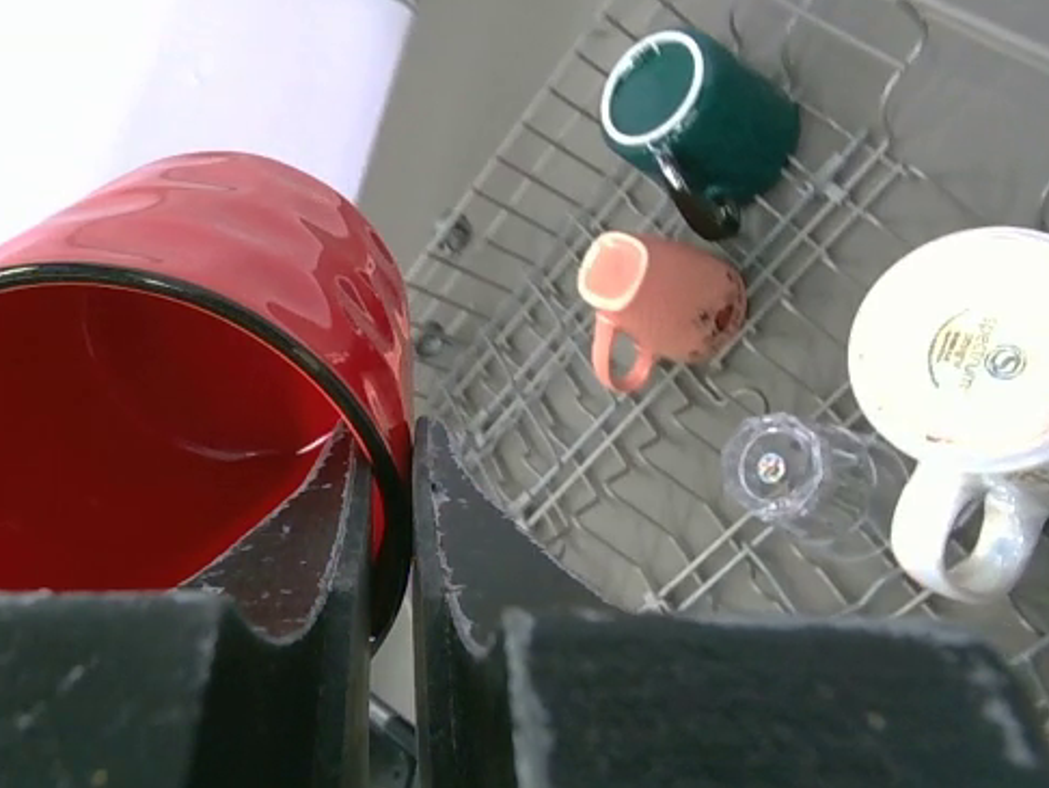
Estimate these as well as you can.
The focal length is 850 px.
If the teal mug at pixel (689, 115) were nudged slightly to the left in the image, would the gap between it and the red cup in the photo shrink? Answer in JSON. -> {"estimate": "yes"}
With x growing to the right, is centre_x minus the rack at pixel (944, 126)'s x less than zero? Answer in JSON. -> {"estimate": "yes"}
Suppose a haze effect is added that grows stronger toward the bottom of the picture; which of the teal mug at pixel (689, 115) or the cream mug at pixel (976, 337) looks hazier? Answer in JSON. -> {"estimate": "the cream mug"}
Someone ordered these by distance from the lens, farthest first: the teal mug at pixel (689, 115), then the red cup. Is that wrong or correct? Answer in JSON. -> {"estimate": "correct"}
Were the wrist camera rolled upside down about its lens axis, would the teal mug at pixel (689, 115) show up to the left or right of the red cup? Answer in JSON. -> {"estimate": "left"}
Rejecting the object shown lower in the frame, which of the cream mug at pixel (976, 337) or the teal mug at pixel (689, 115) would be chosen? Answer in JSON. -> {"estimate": "the teal mug"}
